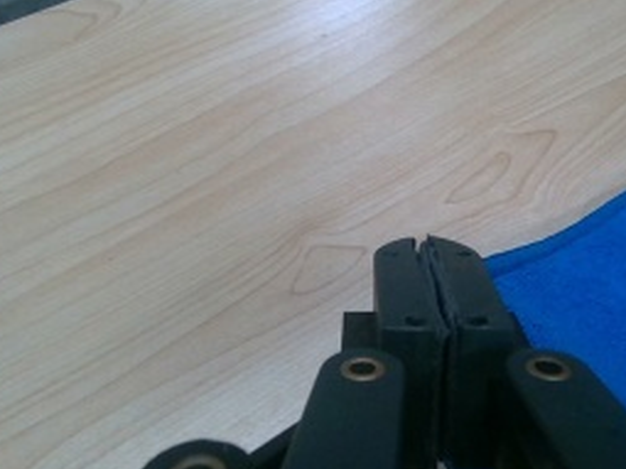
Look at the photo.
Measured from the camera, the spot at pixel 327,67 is 24 centimeters away.
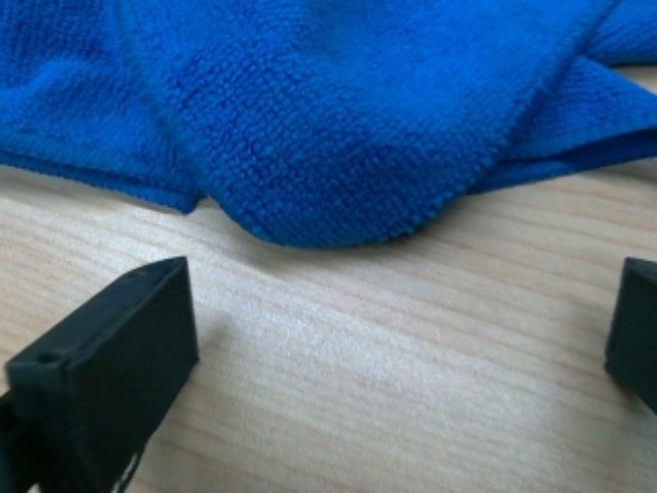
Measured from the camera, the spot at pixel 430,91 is 13 centimeters away.
